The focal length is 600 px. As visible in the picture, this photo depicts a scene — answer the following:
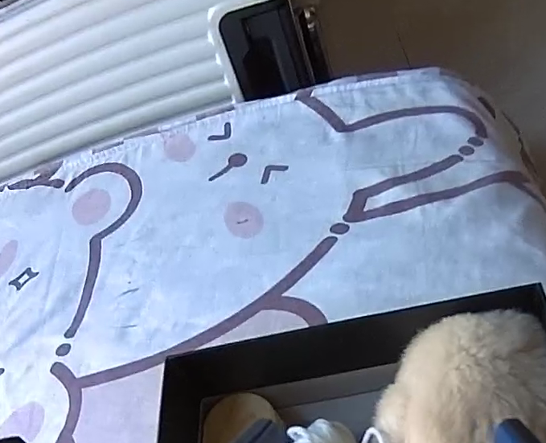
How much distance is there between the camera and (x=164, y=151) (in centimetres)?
56.0

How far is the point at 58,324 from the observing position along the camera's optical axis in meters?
0.448

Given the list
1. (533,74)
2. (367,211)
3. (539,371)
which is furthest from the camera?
(533,74)

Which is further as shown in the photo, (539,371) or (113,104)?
(113,104)

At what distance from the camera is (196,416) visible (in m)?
0.310

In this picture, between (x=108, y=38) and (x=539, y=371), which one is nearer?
(x=539, y=371)

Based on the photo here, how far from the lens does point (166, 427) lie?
275 mm

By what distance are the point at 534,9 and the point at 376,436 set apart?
3.018 ft

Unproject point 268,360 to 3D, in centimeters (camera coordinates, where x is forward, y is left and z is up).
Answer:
(30.3, 0.3, -7.1)

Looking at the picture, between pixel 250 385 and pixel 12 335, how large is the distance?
25.0 cm

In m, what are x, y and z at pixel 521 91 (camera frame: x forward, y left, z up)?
(0.765, -0.339, 0.189)

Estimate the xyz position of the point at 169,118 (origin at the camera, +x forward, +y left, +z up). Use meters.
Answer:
(0.593, 0.107, 0.104)

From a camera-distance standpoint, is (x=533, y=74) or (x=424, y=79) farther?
(x=533, y=74)

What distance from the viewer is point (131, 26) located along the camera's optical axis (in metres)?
0.527

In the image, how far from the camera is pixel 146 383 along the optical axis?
379 mm

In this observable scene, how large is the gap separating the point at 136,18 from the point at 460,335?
1.377 feet

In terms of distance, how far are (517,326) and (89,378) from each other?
0.290 meters

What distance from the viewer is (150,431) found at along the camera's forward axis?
0.350 meters

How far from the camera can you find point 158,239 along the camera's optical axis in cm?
48.1

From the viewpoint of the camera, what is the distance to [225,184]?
1.652 feet

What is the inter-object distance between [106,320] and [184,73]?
0.828ft

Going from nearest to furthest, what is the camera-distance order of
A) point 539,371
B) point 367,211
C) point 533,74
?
point 539,371
point 367,211
point 533,74

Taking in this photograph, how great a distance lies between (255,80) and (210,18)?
3.21 inches
